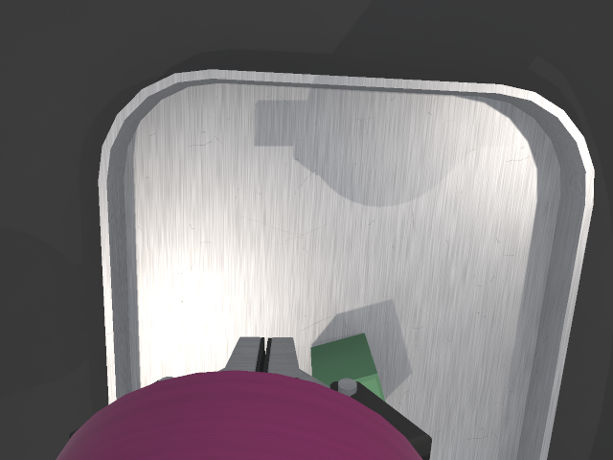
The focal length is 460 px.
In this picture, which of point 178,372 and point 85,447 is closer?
point 85,447

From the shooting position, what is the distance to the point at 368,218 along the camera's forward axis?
9.66 inches

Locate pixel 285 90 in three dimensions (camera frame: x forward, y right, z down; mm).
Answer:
(231, -10, -69)

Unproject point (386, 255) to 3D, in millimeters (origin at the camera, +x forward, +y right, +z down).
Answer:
(250, 43, 14)

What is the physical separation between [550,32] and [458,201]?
9.4 centimetres

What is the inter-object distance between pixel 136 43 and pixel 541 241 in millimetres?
233

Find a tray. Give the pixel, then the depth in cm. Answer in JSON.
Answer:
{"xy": [352, 240], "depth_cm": 24.8}

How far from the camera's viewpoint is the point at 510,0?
226 millimetres

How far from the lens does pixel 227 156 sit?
0.237m

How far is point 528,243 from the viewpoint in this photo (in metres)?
0.250

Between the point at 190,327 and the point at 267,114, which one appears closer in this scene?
the point at 267,114

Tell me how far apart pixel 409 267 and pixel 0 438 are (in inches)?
10.16

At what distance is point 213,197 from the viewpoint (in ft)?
0.793

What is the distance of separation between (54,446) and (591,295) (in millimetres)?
322

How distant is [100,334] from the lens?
26.0 centimetres

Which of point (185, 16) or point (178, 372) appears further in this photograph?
point (178, 372)

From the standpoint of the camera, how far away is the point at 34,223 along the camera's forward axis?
246mm

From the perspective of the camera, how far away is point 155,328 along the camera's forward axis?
0.257 meters
